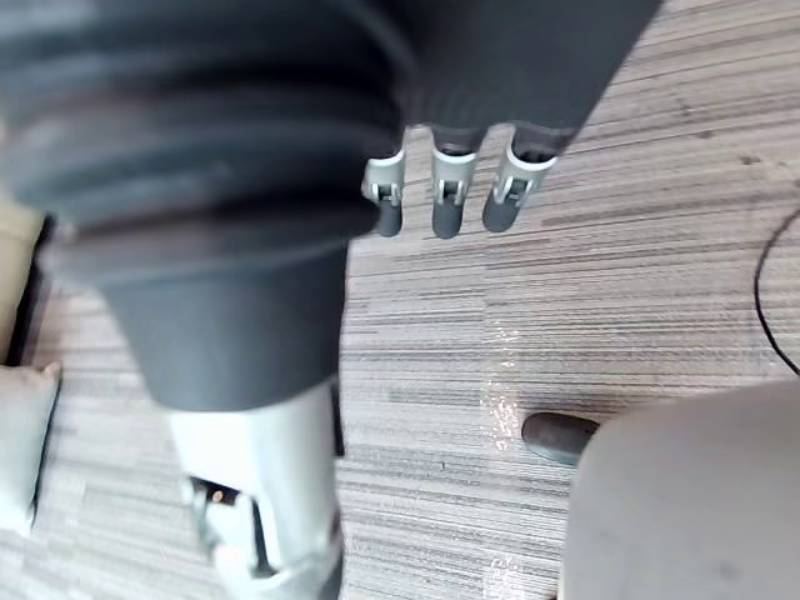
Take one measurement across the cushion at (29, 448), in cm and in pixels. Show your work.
Real span ~ 40.7 cm
Endpoints: (29, 530), (30, 368)
Apparent span = sqrt((30 - 29)**2 + (530 - 368)**2) = 162 px
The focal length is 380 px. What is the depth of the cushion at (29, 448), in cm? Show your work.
Depth = focal length * real span / apparent span = 380 * 40.7 / 162 = 95.5 cm
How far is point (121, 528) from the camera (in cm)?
81.9
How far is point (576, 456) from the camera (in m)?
0.502
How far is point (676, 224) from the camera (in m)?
0.552
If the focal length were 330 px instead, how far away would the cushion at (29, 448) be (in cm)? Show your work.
Depth = focal length * real span / apparent span = 330 * 40.7 / 162 = 82.9 cm
